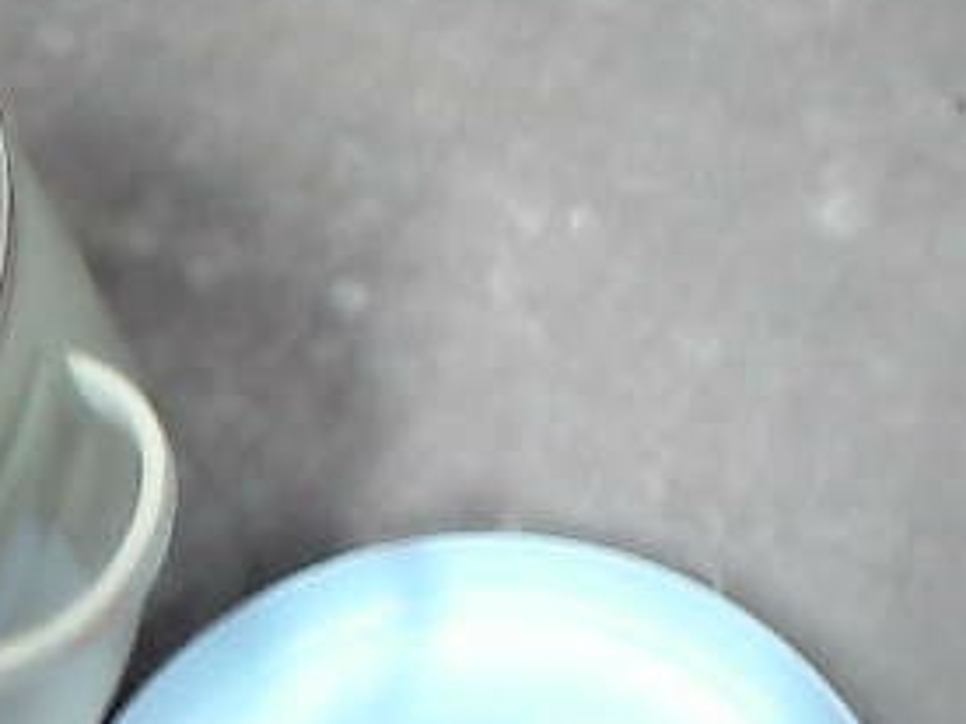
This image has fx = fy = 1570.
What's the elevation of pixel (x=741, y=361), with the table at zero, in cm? It's 0.0 cm up.
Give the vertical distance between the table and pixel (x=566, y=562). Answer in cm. It's 2.3 cm up.
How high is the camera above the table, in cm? It's 36.9 cm up.
